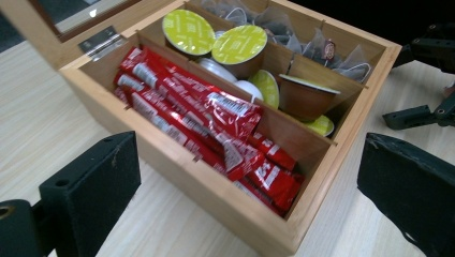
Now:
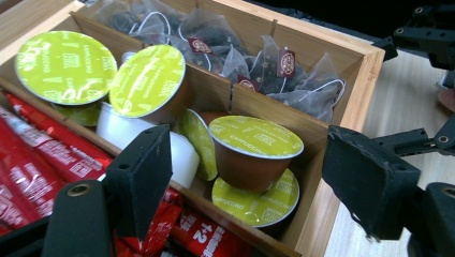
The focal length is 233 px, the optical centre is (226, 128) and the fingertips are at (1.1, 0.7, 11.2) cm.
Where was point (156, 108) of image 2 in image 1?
[247, 59]
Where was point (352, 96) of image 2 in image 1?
[376, 69]
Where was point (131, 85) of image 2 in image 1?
[229, 46]
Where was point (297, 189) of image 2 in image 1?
[332, 126]
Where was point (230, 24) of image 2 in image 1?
[290, 21]
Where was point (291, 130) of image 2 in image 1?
[331, 88]
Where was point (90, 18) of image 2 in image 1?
[197, 6]
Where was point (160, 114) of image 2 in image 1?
[244, 67]
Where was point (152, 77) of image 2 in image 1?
[244, 42]
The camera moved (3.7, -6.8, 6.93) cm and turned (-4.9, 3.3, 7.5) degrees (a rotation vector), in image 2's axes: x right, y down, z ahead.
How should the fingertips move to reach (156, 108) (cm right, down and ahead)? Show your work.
Same point in image 1: (247, 59)
Lens distortion: small
Corrected for the turn = (247, 59) rotated by (4.9, -3.3, -7.5) degrees = (223, 36)
Parallax in y = 36 - 108 = -72 px
Pixels from centre = 36 - 128 = -92 px
Depth = (focal length × move down - pixels from centre × move ahead) / parallax = (233 × (-6.8) - (-92) × 6.93) / (-72) = (-1584.4 - (-637.56)) / (-72) = -946.84 / (-72) = 13.2 cm
Right of the camera = (x - centre x) × depth / focal length = (156 - 226) × 13.2 / 233 = -4.0 cm
Down from the camera = (y - centre y) × depth / focal length = (108 - 128) × 13.2 / 233 = -1.1 cm
From the fingertips = (right, down, depth) - fingertips = (-4.0, -1.1, 13.2) - (1.1, 0.7, 11.2) = (-5.1, -1.8, 2.0) cm
Between the fingers? no
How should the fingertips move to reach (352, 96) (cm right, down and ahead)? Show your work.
Same point in image 1: (376, 69)
Lens distortion: small
Corrected for the turn = (376, 69) rotated by (4.9, -3.3, -7.5) degrees = (352, 31)
Parallax in y = 31 - 96 = -65 px
Pixels from centre = 31 - 128 = -97 px
Depth = (focal length × move down - pixels from centre × move ahead) / parallax = (233 × (-6.8) - (-97) × 6.93) / (-65) = (-1584.4 - (-672.21)) / (-65) = -912.19 / (-65) = 14.0 cm
Right of the camera = (x - centre x) × depth / focal length = (352 - 226) × 14.0 / 233 = 7.6 cm
Down from the camera = (y - centre y) × depth / focal length = (96 - 128) × 14.0 / 233 = -1.9 cm
From the fingertips = (right, down, depth) - fingertips = (7.6, -1.9, 14.0) - (1.1, 0.7, 11.2) = (6.5, -2.6, 2.8) cm
Between the fingers? no
